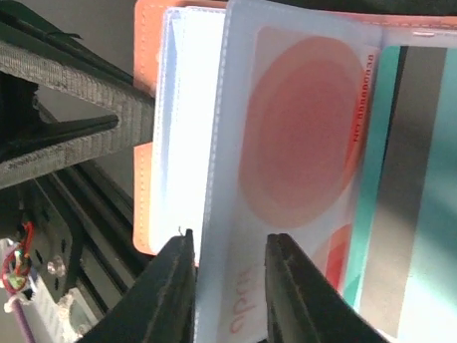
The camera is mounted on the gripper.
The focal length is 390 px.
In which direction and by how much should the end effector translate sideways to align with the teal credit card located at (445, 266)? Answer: Just about 6.2 centimeters right.
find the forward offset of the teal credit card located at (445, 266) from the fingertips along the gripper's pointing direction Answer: 1.1 centimeters from the fingertips.
